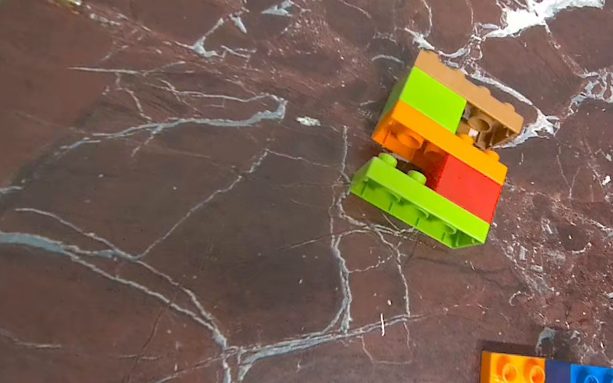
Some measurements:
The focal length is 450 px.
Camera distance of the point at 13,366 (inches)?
7.4 in
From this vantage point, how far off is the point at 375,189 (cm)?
21.4 cm
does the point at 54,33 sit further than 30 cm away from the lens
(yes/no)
no
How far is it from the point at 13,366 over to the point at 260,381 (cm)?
8.8 cm
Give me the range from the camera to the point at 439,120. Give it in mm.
203 mm
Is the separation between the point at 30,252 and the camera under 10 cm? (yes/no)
no
